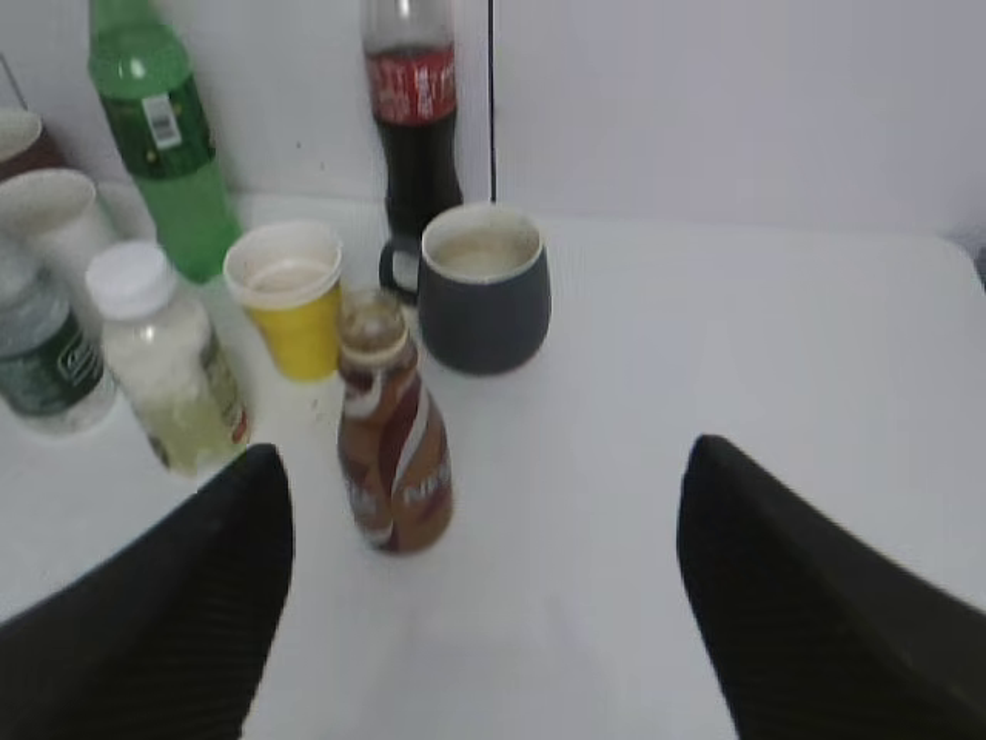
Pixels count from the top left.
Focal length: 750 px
hand lateral shift for the bottle at pixel (139,60) = 20.3 centimetres to the left
claw tip to the black cup at pixel (484,284) distance = 32.3 centimetres
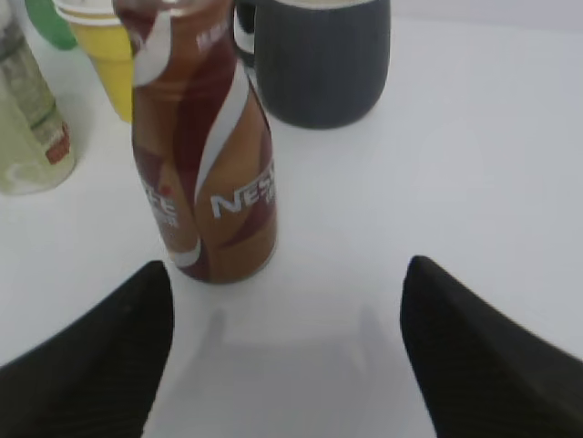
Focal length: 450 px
hand lateral shift for the yellow cup at pixel (102,36) = 10.0 centimetres to the left
claw tip to the bottle at pixel (201,136) distance = 6.4 centimetres
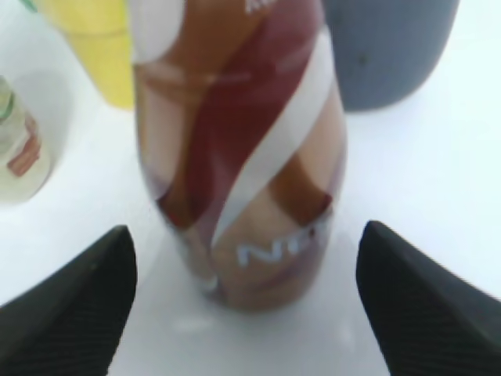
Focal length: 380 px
hand lateral shift for the yellow cup = 6.3 centimetres to the left
claw tip to the bottle at pixel (25,160) distance = 11.1 centimetres
